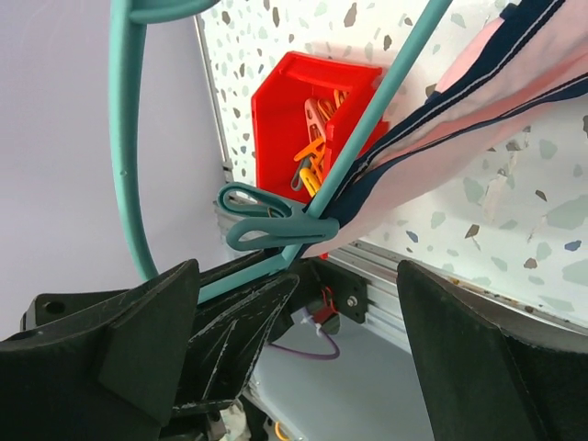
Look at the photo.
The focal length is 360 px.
For point (75, 316) versus the teal clip at pixel (267, 225), the deeper object is the teal clip at pixel (267, 225).
The distance between the lens and point (380, 21) is 313 mm.
Out of point (168, 407) and point (302, 313), the one further from the camera is point (302, 313).
Given point (325, 416) and point (146, 425), the farther one from the lens is point (325, 416).
